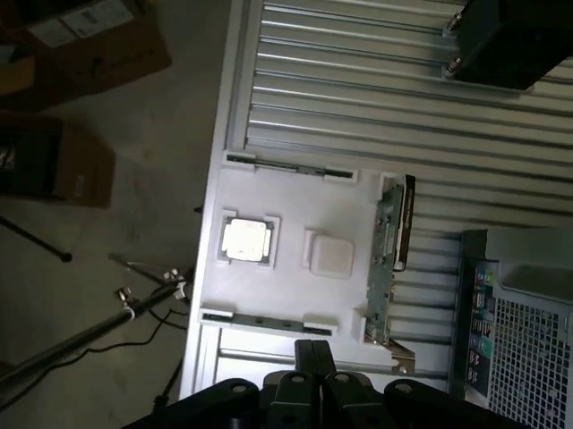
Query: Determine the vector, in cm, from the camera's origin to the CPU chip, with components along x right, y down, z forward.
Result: (-4.1, 2.3, 37.2)
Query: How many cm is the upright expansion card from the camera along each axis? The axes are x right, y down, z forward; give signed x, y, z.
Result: (9.6, 3.7, 31.4)
